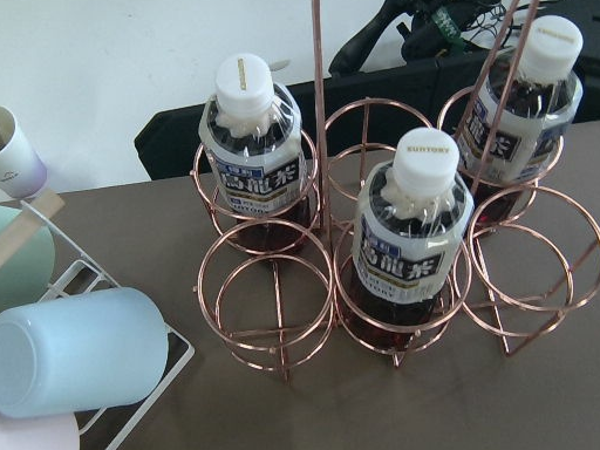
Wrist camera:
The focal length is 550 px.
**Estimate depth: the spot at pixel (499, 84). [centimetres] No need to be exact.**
About 32 cm.

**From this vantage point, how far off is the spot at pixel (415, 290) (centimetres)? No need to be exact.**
About 32 cm.

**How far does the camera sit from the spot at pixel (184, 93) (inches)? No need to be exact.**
About 27 in.

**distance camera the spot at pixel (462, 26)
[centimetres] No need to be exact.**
About 60 cm.

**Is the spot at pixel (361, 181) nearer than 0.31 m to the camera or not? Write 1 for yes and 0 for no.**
0

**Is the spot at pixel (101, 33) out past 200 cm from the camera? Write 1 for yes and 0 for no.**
0

